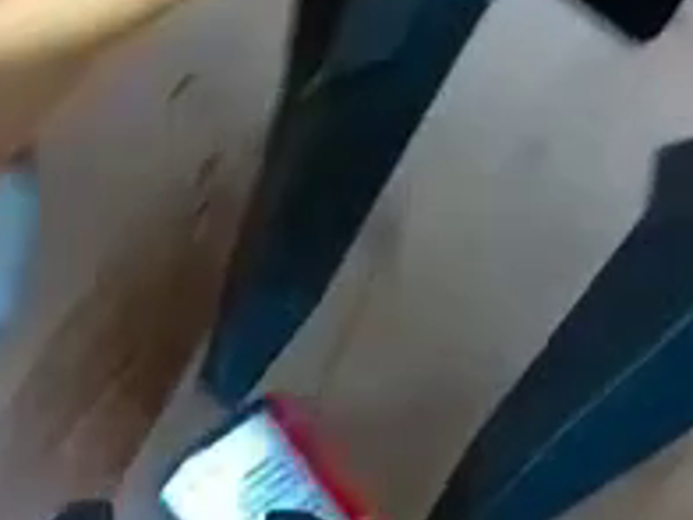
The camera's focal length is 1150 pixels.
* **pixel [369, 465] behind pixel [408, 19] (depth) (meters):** 0.027
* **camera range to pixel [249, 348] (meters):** 0.126
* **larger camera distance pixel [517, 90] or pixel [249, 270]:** pixel [517, 90]
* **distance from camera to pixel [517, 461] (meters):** 0.132
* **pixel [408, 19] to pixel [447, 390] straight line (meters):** 0.062
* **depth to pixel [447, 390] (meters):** 0.170
